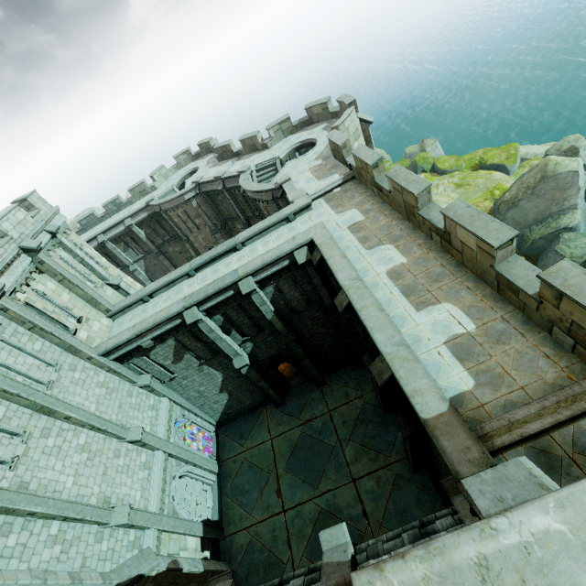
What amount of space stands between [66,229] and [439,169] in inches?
1226

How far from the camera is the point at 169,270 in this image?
118 ft

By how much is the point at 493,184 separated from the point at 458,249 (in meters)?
20.4

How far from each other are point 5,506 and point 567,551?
1397cm

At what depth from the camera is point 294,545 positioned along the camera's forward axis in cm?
1496

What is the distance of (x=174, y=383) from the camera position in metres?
18.2

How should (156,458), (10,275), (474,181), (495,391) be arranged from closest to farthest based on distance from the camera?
(495,391), (10,275), (156,458), (474,181)

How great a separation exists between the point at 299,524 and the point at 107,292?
57.8 feet

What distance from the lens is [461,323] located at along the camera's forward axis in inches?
335

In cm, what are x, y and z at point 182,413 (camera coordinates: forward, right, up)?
(1884, -710, -774)

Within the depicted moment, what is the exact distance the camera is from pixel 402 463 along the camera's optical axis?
15266 millimetres

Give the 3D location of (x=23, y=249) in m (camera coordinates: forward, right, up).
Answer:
(14.24, -13.11, 2.11)

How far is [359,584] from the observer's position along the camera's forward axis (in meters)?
1.18

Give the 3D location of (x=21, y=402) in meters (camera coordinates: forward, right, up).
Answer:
(11.16, -10.34, -4.17)

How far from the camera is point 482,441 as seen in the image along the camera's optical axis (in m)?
6.28

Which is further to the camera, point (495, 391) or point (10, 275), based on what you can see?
point (10, 275)

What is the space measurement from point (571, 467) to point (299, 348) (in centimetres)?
1310

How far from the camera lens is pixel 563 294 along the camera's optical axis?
614 centimetres

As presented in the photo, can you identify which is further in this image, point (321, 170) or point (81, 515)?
point (321, 170)

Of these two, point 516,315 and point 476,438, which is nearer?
point 476,438

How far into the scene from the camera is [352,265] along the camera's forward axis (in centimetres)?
1120

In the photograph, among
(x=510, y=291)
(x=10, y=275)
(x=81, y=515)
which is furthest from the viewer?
(x=10, y=275)

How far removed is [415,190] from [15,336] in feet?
56.1
